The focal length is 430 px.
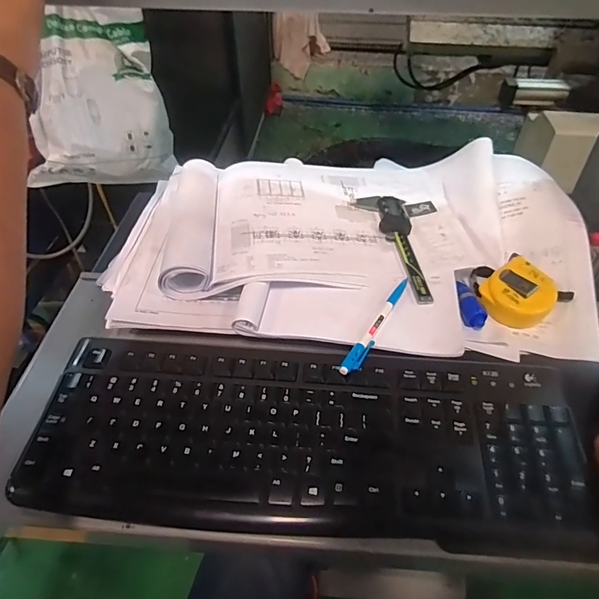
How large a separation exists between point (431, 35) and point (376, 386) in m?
2.115

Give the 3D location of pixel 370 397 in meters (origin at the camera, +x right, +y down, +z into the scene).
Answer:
(0.060, 0.083, 0.356)

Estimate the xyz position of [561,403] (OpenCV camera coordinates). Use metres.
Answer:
(0.219, 0.087, 0.345)

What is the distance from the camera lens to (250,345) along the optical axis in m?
0.397

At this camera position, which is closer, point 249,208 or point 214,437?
point 214,437

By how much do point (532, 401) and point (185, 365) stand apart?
29.9 centimetres

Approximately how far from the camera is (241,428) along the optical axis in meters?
0.341

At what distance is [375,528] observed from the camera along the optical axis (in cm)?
29.7

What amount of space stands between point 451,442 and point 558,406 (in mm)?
99

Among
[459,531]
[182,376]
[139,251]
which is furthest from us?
[139,251]

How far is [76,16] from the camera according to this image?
0.649m

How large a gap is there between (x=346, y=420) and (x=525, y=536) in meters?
0.147

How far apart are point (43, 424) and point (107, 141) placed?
481mm

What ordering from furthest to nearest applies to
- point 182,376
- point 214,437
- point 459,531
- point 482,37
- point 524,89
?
point 482,37
point 524,89
point 182,376
point 214,437
point 459,531

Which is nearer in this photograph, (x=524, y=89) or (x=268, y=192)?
(x=268, y=192)

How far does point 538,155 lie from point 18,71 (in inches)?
56.29

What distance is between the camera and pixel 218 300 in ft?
1.435

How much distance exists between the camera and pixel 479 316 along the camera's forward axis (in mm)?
409

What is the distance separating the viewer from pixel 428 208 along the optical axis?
0.530 meters

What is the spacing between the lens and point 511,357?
1.310 feet

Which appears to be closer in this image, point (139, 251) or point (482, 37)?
point (139, 251)

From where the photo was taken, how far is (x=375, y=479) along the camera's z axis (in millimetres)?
312

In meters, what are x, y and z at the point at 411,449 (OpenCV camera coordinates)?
(0.087, 0.117, 0.325)
